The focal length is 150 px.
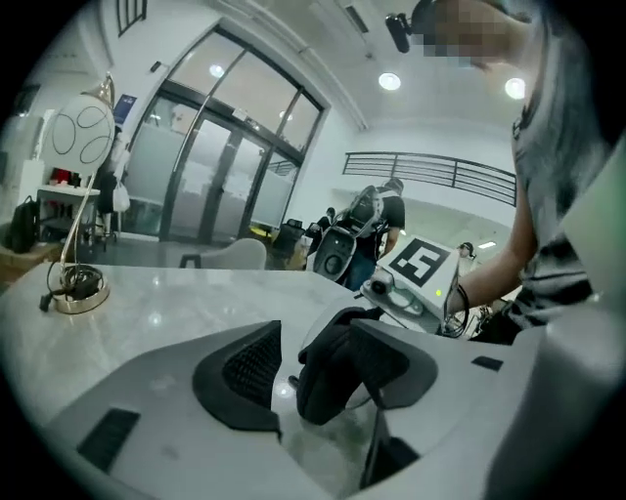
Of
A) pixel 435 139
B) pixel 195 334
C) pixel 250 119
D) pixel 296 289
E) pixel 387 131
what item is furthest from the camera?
pixel 387 131

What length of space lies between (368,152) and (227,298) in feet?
15.807

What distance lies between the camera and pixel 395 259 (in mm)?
165

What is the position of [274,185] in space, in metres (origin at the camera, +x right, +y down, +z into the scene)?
(-0.991, -1.522, 3.274)

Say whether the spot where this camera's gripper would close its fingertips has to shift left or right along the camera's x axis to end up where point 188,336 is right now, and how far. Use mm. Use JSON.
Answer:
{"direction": "left", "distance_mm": 239}

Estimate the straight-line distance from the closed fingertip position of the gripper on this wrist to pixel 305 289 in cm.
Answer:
49.7

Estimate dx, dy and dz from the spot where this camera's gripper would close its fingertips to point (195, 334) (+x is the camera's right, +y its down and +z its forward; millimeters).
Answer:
(-233, 105, 96)

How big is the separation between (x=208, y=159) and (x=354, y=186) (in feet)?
11.492

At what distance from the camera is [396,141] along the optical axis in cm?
326.7

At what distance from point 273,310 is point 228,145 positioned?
127.73 inches

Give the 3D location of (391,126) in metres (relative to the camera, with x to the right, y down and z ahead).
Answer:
(2.242, -3.665, 3.367)

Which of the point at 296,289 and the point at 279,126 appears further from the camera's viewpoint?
the point at 279,126

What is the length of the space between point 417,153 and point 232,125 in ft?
13.719

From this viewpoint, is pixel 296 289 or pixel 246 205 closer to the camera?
pixel 296 289

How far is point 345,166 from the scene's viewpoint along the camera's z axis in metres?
4.243

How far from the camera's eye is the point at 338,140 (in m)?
3.772

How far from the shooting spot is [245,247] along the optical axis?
885 millimetres

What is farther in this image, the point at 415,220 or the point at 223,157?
the point at 415,220

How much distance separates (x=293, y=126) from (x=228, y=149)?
1.796 m

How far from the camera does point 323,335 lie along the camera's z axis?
147 millimetres

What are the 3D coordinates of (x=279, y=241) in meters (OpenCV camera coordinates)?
(-0.749, -0.152, 2.942)

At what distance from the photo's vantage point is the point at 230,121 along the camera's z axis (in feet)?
6.663

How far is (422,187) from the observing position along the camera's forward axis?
2.759 meters

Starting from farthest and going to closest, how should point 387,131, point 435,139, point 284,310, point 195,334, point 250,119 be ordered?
1. point 387,131
2. point 435,139
3. point 250,119
4. point 284,310
5. point 195,334

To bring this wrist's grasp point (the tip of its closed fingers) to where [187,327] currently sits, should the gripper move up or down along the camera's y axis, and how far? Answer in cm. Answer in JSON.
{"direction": "down", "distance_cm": 9.8}

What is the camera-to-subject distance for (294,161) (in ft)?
11.236

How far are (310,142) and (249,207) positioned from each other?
7.939ft
